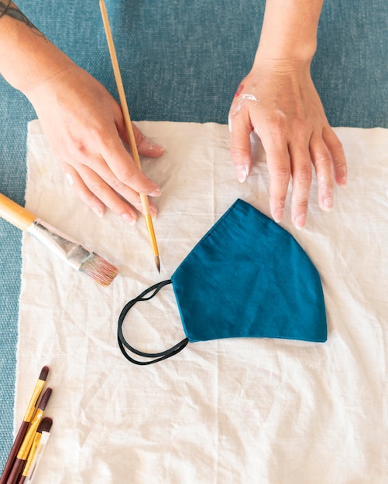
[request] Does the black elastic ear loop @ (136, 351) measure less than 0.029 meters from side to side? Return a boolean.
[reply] false
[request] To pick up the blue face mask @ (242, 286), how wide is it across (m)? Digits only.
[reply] 0.127
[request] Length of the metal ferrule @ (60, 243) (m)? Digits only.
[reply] 0.065
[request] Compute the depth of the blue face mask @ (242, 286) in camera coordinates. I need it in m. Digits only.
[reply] 0.656
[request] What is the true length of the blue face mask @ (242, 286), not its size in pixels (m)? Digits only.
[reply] 0.201
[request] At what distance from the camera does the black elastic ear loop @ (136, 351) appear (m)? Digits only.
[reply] 0.641
